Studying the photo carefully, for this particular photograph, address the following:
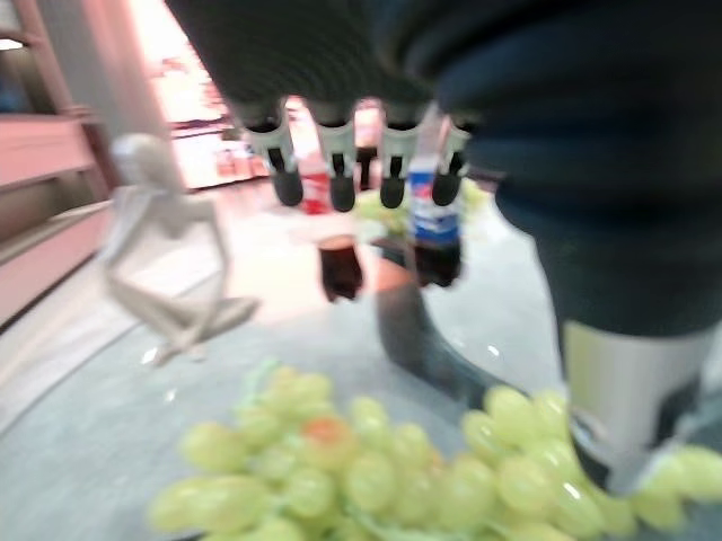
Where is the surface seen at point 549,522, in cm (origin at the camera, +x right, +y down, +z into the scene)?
(7.1, 9.0, 13.8)

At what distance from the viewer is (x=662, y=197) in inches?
1.78

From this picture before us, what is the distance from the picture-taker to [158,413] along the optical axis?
28.8cm

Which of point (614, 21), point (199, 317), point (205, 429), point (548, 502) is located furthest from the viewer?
point (199, 317)

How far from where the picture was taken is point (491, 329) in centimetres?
31.3

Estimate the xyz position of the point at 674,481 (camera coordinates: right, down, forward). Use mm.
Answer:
(132, 82, 151)

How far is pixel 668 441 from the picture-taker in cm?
7.0

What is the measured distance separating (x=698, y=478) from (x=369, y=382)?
19.3 centimetres

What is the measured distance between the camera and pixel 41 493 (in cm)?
23.8

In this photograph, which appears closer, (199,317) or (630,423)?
(630,423)

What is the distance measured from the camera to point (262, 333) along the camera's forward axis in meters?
0.362

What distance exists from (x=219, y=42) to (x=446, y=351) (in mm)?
270

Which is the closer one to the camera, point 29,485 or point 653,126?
point 653,126

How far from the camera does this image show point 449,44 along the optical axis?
0.168 feet

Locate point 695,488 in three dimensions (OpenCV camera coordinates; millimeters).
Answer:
(140, 84, 149)

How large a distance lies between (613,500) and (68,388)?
41.8 centimetres

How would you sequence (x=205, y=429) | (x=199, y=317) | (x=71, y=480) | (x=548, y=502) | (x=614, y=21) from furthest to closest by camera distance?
(x=199, y=317)
(x=71, y=480)
(x=205, y=429)
(x=548, y=502)
(x=614, y=21)

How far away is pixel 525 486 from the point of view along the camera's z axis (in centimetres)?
14.0

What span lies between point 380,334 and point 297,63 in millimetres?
275

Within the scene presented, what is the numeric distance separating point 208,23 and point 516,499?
173 millimetres

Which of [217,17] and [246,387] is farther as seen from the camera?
[246,387]

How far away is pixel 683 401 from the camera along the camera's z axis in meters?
0.063

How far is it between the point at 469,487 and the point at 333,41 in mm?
158
